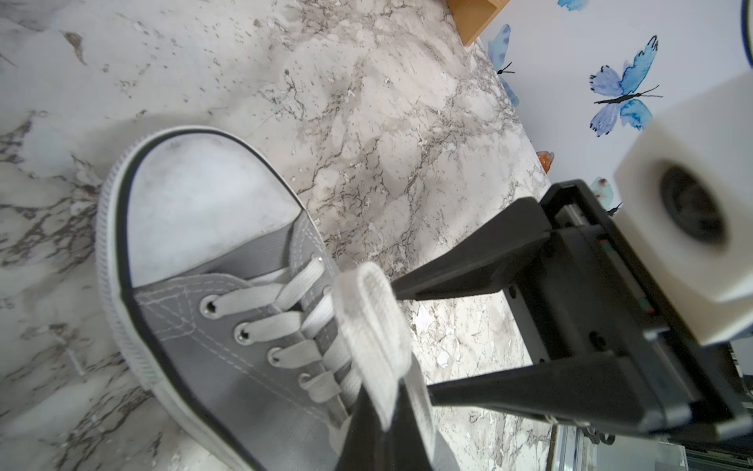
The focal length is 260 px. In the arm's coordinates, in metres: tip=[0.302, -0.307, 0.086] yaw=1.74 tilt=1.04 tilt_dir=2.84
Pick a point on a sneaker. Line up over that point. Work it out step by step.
Sneaker: pixel (218, 272)
Where the gripper would land: (347, 385)
Error right in the picture ≈ -0.055 m
Error up in the picture ≈ 0.039 m
Picture right, in the arm's axes = (cos(yaw), sin(yaw)) = (cos(1.74), sin(1.74)) = (-0.168, 0.986)
Picture up, in the arm's axes = (-sin(yaw), cos(yaw)) = (-0.986, -0.168)
Move = error right × picture right + error up × picture up = -0.055 × (-0.168, 0.986) + 0.039 × (-0.986, -0.168) = (-0.029, -0.061) m
Target = tip + move = (0.302, -0.307) + (-0.029, -0.061) = (0.273, -0.368) m
Distance to move = √((-0.029)² + (-0.061)²) = 0.068 m
Already lined up (within 0.02 m)? 0.068 ≥ 0.02, so no
